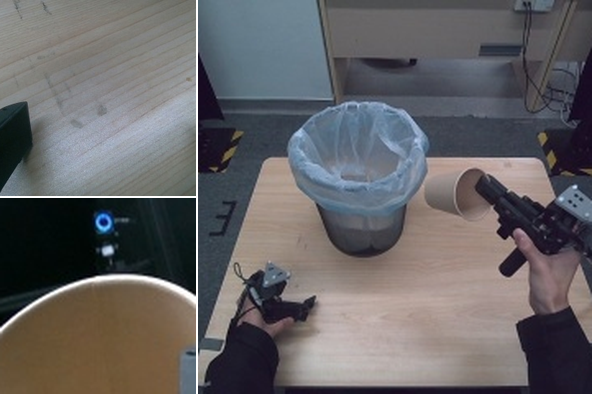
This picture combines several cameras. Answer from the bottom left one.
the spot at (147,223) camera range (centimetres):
174
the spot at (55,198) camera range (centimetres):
161
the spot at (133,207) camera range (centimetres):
176
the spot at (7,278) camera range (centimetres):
147
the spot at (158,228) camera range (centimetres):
170
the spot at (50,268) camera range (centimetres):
156
